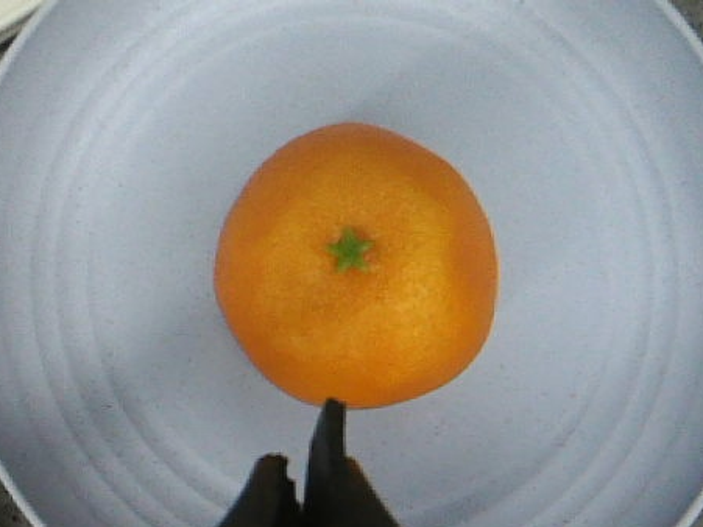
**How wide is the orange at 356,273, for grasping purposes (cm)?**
7.0 centimetres

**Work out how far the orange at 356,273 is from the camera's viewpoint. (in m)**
0.176 metres

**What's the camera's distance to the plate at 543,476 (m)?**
0.235 metres

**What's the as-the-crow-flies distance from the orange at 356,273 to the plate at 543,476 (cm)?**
10.2 centimetres

